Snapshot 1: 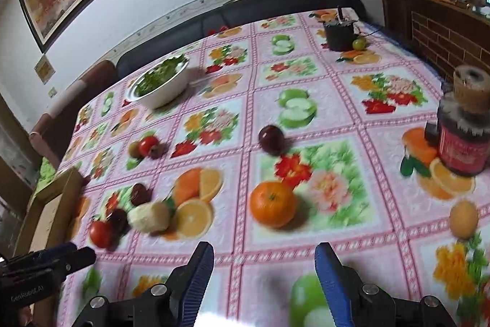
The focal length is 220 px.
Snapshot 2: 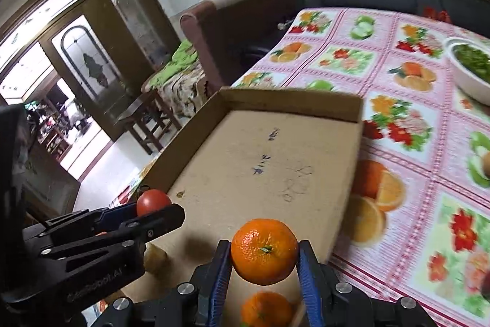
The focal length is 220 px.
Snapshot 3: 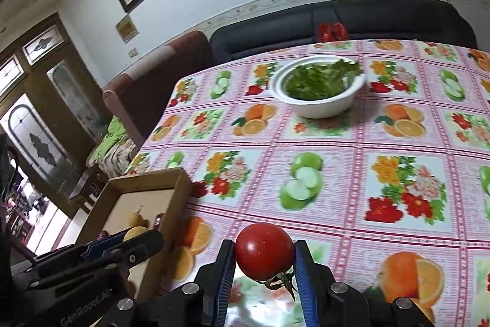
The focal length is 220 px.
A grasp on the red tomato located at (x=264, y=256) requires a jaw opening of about 3.1 centimetres.
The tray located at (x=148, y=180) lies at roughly 33.0 centimetres from the camera.
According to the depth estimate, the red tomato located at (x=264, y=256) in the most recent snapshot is 10.7 centimetres from the camera.
